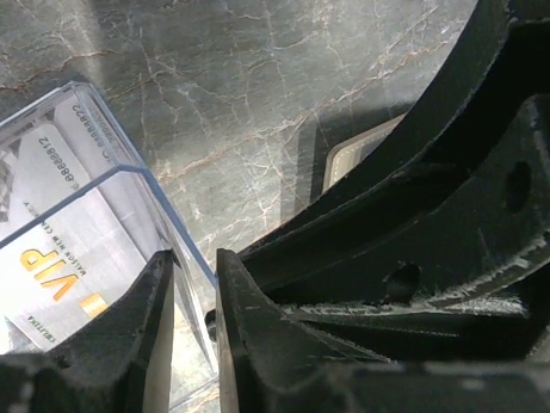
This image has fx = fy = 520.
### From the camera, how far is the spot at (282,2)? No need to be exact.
18 cm or so.

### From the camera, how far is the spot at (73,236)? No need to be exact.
19 cm or so.

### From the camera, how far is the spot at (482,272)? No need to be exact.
9 cm or so.

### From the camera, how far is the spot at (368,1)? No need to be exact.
20 cm or so.

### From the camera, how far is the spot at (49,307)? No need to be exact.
20 cm or so.

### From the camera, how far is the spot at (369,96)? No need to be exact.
23 cm or so.

